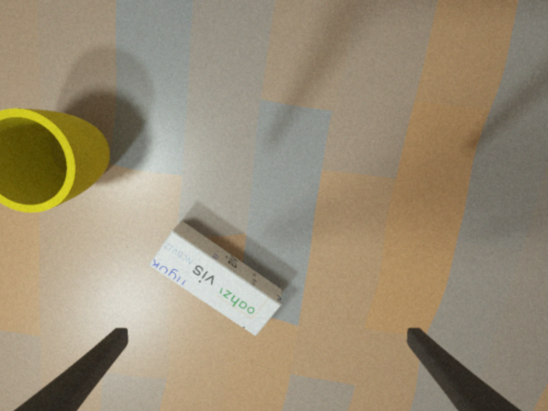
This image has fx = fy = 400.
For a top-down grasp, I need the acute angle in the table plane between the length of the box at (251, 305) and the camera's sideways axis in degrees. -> 36 deg
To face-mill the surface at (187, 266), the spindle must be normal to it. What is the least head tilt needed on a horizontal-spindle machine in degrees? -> 90 deg
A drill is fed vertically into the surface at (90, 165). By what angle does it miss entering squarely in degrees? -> 87 deg
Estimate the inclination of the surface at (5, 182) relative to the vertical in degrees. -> 1 deg
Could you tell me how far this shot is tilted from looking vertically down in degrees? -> 13 deg
